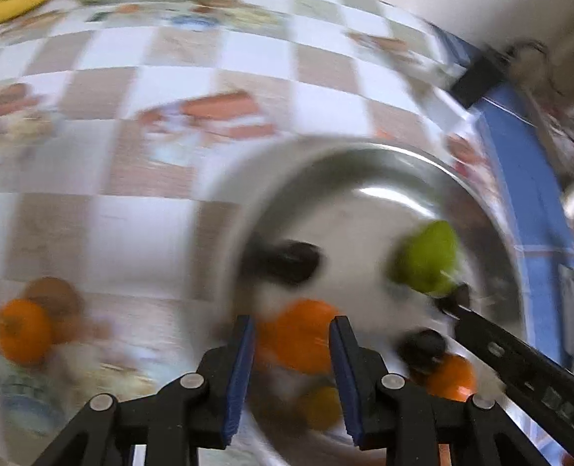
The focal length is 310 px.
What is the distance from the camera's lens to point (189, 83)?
215mm

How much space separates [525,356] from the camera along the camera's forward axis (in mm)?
79

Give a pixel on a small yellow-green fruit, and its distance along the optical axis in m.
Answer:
(322, 406), 0.144 m

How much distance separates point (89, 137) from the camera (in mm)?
180

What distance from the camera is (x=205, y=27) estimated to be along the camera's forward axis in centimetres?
24.4

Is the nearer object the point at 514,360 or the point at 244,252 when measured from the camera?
the point at 514,360

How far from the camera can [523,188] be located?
29.2 cm

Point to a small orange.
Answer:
(22, 331)

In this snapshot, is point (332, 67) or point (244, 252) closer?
point (244, 252)

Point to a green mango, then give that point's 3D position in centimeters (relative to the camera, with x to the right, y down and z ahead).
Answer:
(428, 256), at (8.9, 1.5, 17.8)

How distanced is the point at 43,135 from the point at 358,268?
25.6 cm

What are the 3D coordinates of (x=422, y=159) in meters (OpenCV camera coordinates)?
(0.100, -0.055, 0.206)

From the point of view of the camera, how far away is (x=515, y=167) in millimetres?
302

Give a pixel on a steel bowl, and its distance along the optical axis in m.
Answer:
(383, 162), 0.205 m

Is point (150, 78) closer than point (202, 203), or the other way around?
point (202, 203)

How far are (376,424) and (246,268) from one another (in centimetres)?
11.0

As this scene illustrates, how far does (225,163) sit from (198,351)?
12.1 cm

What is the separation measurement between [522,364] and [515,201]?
0.279 meters

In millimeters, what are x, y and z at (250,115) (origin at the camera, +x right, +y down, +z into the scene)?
(-27, -89, 218)

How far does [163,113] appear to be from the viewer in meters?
0.201

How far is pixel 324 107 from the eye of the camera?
240mm
